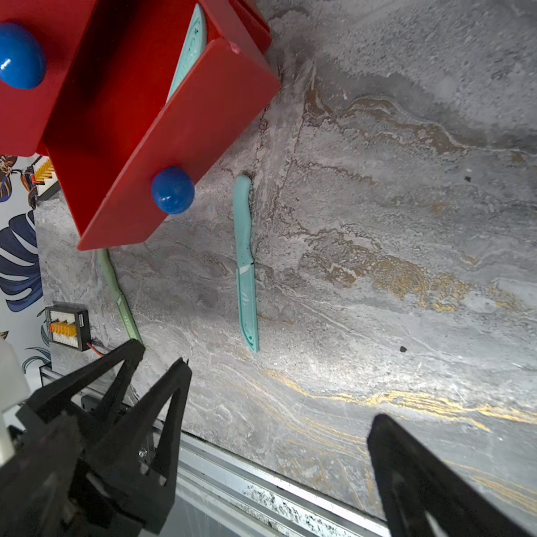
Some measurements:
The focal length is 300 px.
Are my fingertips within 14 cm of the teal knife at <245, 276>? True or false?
false
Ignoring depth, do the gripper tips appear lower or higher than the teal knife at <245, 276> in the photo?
lower
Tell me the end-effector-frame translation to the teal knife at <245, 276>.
1.9 cm to the right, 6.2 cm down, 20.9 cm forward
